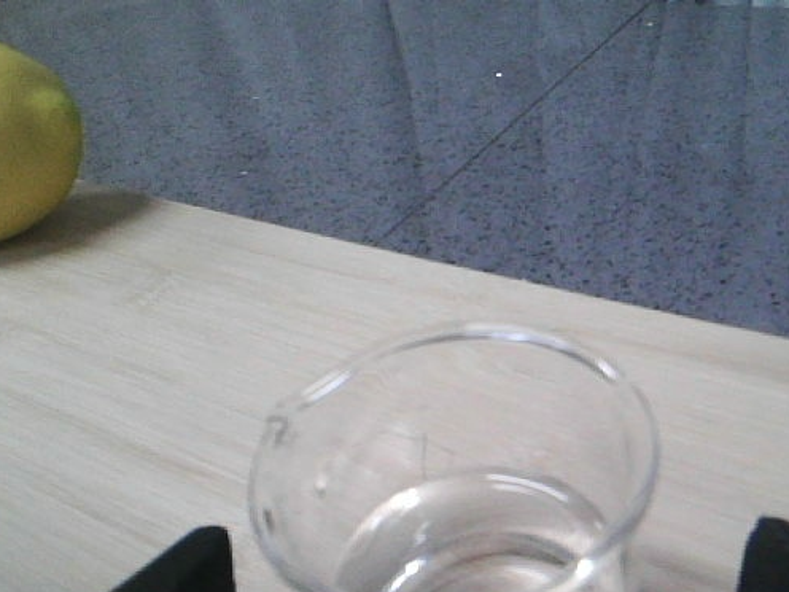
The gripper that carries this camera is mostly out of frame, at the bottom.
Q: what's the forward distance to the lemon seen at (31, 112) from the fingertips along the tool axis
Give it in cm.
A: About 16.4 cm along the axis.
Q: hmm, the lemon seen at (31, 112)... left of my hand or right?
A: It's left for the lemon seen at (31, 112).
